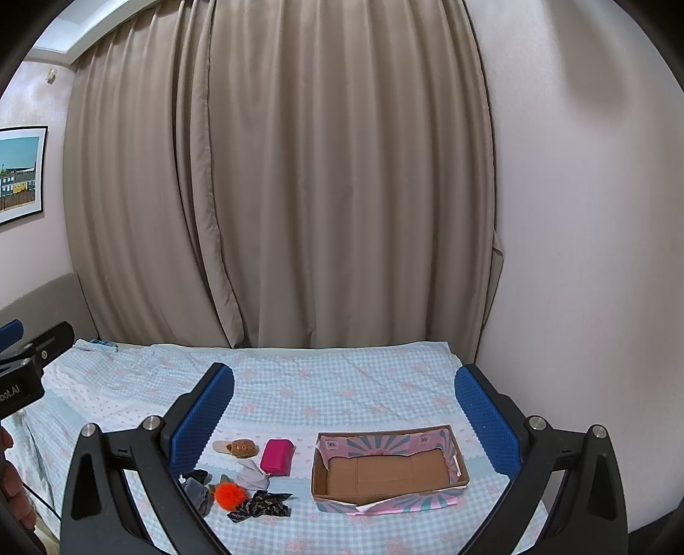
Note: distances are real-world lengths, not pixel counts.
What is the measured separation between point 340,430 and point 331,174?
2.747 ft

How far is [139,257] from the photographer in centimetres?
94.1

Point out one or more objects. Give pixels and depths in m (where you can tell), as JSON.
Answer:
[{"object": "pink pouch", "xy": [278, 457], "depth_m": 0.548}, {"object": "cardboard box", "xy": [387, 491]}]

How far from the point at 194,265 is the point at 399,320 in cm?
88.1

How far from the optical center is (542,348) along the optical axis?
62.5cm

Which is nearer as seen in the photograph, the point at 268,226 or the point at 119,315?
the point at 268,226

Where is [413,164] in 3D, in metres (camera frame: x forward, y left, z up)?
(0.842, -0.251, 0.437)

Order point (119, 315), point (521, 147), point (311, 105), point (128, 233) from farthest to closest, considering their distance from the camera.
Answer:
point (119, 315)
point (128, 233)
point (311, 105)
point (521, 147)

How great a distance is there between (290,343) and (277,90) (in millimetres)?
1030

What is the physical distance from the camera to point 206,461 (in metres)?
0.533

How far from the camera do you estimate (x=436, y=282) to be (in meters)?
1.048

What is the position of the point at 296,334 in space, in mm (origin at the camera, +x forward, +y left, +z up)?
(1116, 199, -203)

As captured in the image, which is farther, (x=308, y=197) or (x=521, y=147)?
(x=308, y=197)

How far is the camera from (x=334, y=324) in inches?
43.23

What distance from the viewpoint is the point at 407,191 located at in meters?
0.886

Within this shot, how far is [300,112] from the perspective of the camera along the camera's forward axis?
81.0 cm

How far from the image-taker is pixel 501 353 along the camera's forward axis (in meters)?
0.854

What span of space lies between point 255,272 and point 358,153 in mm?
608
